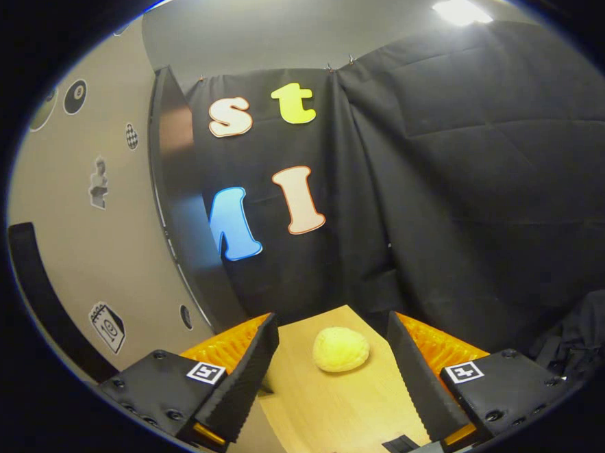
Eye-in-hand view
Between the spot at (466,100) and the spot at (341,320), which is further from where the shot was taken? the spot at (341,320)
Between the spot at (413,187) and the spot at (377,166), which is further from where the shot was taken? the spot at (377,166)
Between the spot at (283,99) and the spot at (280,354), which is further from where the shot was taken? the spot at (283,99)
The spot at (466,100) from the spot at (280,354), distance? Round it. 112 cm
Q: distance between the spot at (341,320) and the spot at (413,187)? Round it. 63 cm
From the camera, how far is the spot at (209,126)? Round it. 77 cm
